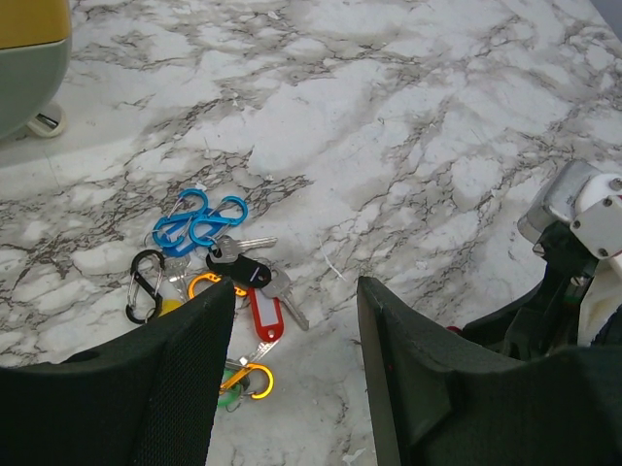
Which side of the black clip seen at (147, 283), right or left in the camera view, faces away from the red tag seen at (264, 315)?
Left
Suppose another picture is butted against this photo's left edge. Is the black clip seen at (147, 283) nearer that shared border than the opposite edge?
Yes
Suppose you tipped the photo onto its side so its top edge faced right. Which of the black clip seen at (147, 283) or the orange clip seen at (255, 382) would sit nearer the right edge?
The black clip
